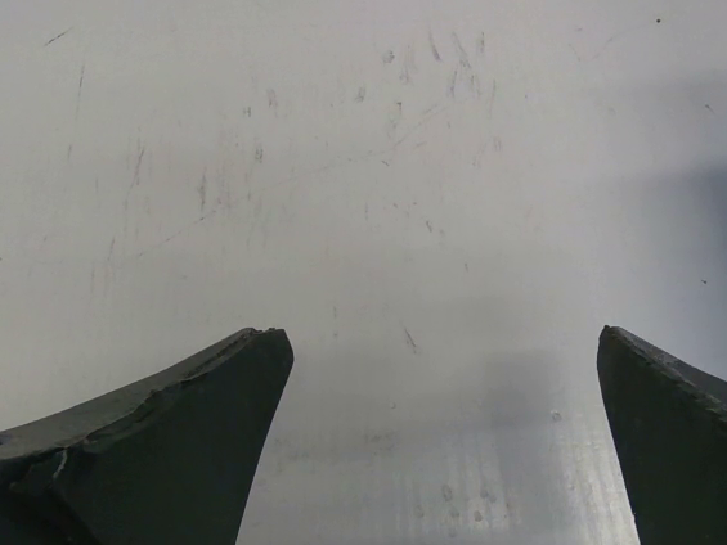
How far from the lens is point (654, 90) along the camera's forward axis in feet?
0.72

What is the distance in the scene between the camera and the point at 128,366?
0.21 meters

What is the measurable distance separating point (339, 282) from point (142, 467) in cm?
12.7

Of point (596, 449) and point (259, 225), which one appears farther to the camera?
point (259, 225)

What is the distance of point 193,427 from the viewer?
106 mm

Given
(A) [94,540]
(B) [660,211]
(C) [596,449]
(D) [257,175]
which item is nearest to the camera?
(A) [94,540]

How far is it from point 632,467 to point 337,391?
0.11 metres

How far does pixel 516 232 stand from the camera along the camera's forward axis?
20.9cm

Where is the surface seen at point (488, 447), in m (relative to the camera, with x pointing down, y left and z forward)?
(0.059, -0.042, 0.185)

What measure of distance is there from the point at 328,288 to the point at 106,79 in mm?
142

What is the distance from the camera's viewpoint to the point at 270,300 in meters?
0.21

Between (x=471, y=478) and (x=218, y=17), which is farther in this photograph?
(x=218, y=17)

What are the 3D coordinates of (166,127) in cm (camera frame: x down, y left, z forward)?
(-6.0, 8.1, 24.6)

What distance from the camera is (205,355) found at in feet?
0.41

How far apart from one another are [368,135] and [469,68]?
5.3 centimetres

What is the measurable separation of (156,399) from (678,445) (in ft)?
0.30

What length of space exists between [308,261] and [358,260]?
19mm

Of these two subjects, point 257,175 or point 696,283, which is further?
point 257,175

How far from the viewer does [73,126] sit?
252 millimetres

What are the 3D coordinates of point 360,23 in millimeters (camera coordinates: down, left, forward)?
(-112, 1, 252)

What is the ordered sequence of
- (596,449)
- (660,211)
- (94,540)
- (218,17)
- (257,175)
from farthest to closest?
(218,17) > (257,175) > (660,211) > (596,449) > (94,540)

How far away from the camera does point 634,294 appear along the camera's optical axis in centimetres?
19.4

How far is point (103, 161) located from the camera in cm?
24.4
